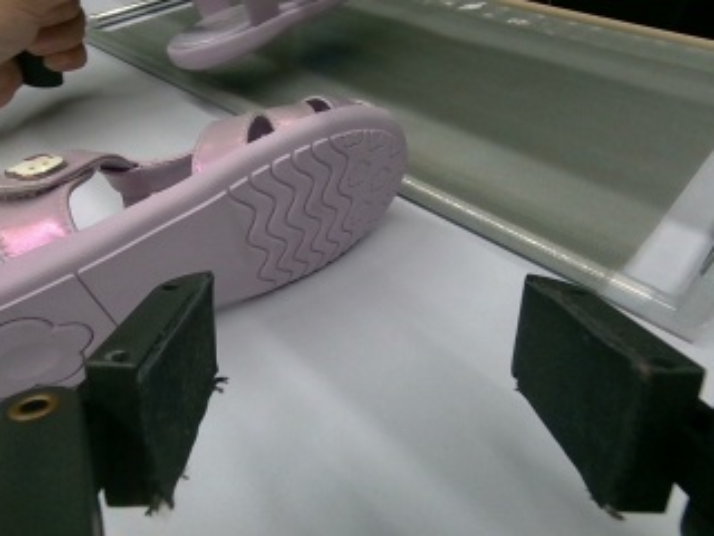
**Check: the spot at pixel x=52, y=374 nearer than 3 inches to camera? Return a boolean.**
false

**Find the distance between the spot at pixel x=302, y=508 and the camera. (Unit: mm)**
~139 millimeters

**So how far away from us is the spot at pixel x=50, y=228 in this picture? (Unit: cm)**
~13.5 centimeters

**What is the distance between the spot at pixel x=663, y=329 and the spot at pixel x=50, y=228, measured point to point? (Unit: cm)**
~21.2 centimeters

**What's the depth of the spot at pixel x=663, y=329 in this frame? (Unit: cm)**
~18.6 centimeters

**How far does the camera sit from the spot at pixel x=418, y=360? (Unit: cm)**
~17.5 centimeters

